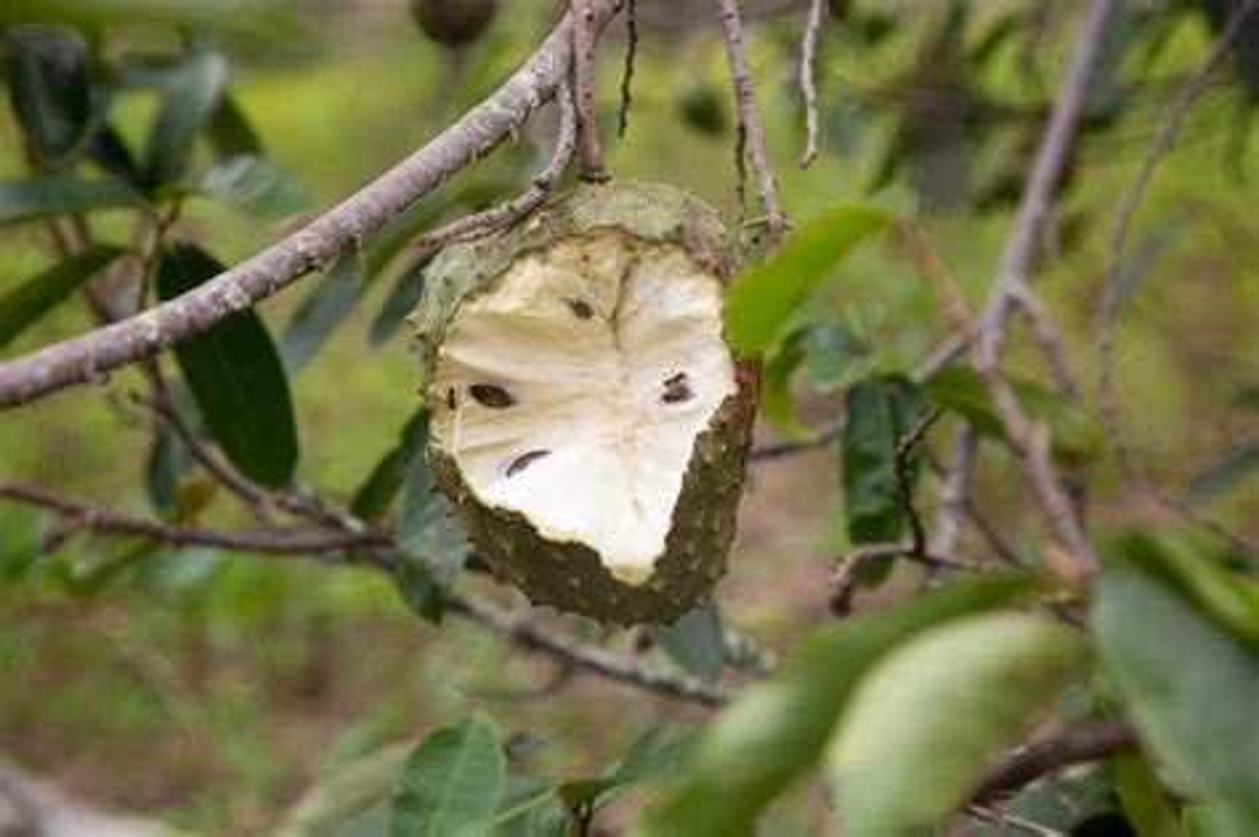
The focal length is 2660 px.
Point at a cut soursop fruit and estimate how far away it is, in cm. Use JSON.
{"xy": [590, 402], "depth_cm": 93.0}
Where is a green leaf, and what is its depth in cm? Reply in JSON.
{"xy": [235, 378], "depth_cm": 112.6}
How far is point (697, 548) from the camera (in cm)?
89.7
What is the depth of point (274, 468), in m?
1.16
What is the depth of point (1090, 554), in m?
0.66
